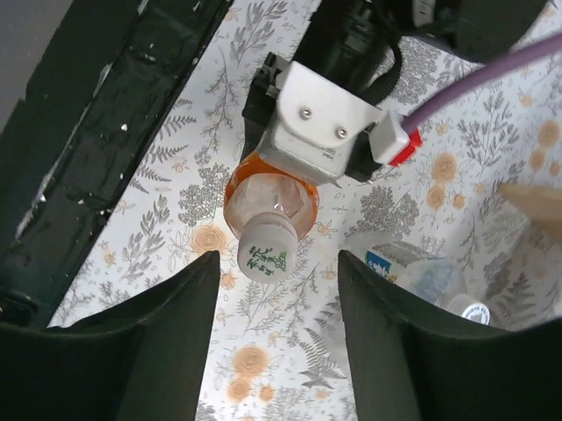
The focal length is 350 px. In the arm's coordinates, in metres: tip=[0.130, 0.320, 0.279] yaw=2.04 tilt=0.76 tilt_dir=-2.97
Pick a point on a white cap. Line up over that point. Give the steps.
White cap: at (268, 245)
Spot straight below the gripper: (269, 248)
Offset right in the picture ~ 0.000 m
Offset up in the picture ~ 0.002 m
Picture right, in the arm's axes = (cos(yaw), sin(yaw)) = (cos(2.04), sin(2.04)) = (-0.452, 0.892)
Picture up, in the arm's axes = (-sin(yaw), cos(yaw)) = (-0.892, -0.452)
Move = offset right * picture right + offset up * picture up = 0.000 * (-0.452, 0.892) + 0.002 * (-0.892, -0.452) = (-0.002, -0.001) m
Goal = tip + move = (0.130, 0.320) + (-0.002, -0.001) = (0.128, 0.319) m
Distance to move = sqrt((-0.002)**2 + (-0.001)**2) = 0.002 m
Lined up already (within 0.02 m)? 0.002 < 0.02, so yes
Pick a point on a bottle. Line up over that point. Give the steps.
Bottle: at (270, 206)
Spot straight below the gripper: (269, 248)
Offset right in the picture ~ 0.007 m
Offset up in the picture ~ 0.017 m
Picture right, in the arm's axes = (cos(yaw), sin(yaw)) = (cos(2.04), sin(2.04)) = (-0.452, 0.892)
Picture up, in the arm's axes = (-sin(yaw), cos(yaw)) = (-0.892, -0.452)
Move = offset right * picture right + offset up * picture up = 0.007 * (-0.452, 0.892) + 0.017 * (-0.892, -0.452) = (-0.018, -0.001) m
Goal = tip + move = (0.130, 0.320) + (-0.018, -0.001) = (0.112, 0.319) m
Distance to move = sqrt((-0.018)**2 + (-0.001)**2) = 0.018 m
Lined up already (within 0.02 m)? 0.018 < 0.02, so yes
